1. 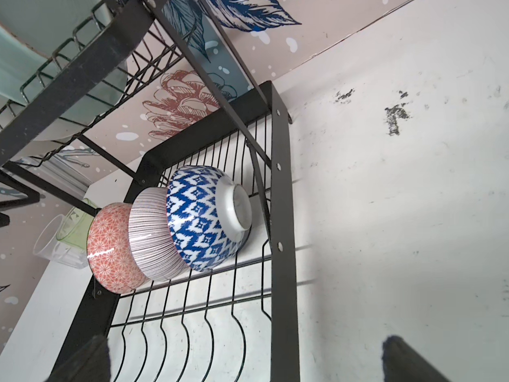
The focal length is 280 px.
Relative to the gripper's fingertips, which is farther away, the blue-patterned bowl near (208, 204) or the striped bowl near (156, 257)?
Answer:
the striped bowl
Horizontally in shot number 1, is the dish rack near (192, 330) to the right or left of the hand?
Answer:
left
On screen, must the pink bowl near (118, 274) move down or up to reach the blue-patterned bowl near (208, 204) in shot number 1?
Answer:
up
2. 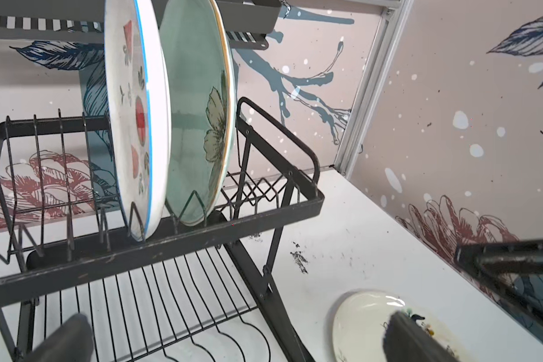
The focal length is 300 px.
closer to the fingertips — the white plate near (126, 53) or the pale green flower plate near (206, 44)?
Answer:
the pale green flower plate
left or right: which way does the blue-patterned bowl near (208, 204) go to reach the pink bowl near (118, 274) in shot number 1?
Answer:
left
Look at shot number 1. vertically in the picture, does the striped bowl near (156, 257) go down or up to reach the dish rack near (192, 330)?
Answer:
down
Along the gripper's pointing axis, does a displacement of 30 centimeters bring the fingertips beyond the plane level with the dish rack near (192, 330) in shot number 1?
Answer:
yes
